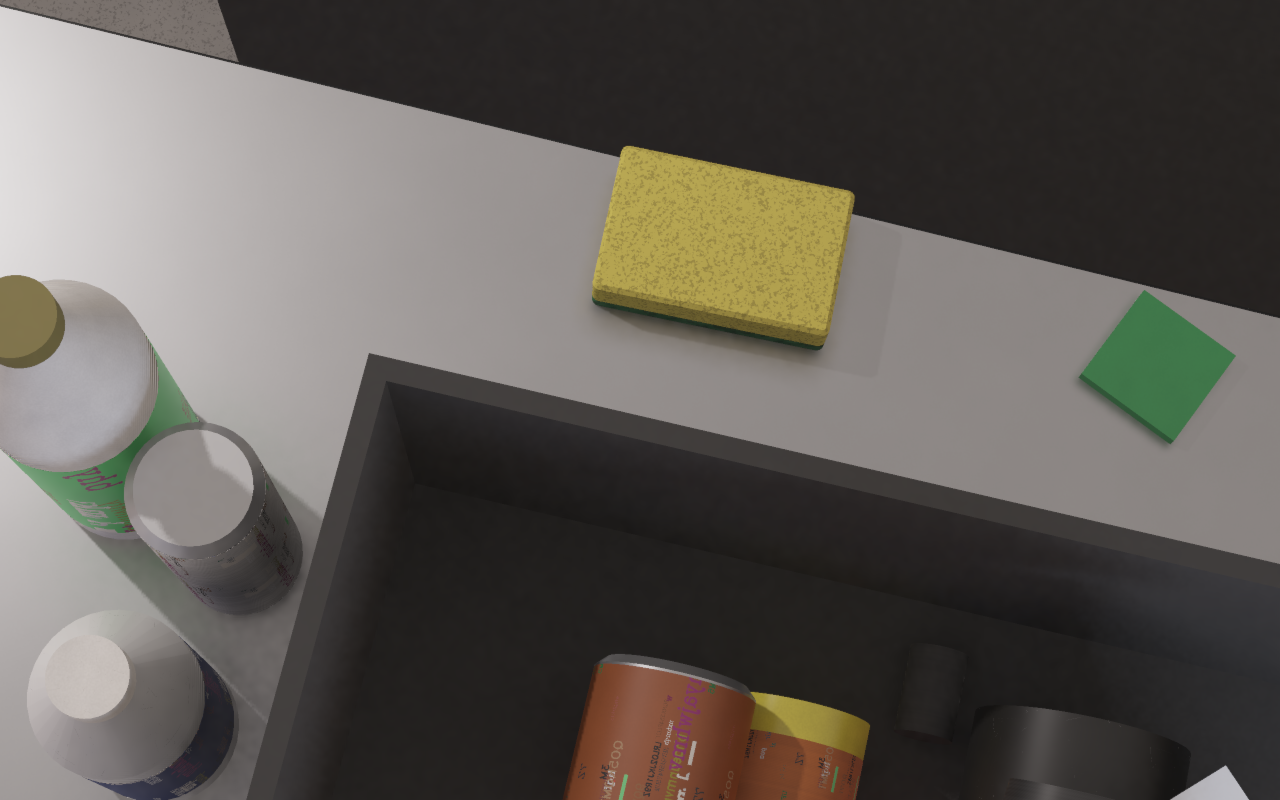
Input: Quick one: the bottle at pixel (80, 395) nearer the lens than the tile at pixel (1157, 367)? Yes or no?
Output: yes
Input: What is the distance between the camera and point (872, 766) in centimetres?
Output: Relative to the camera, point (872, 766) sits at a depth of 94.0 centimetres.
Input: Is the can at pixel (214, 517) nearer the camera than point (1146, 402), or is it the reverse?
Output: For the can at pixel (214, 517) versus point (1146, 402), closer to the camera is the can at pixel (214, 517).
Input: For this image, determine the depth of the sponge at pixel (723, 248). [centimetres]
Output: The sponge at pixel (723, 248) is at a depth of 97.4 centimetres.
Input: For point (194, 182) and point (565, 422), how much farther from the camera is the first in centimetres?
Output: Along the optical axis, point (194, 182) lies beyond point (565, 422) by 19.9 centimetres.
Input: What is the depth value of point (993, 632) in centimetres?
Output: Measured from the camera, point (993, 632) is 95.7 centimetres away.
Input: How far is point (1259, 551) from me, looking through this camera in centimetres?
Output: In this image, the depth of point (1259, 551) is roughly 97.3 centimetres.
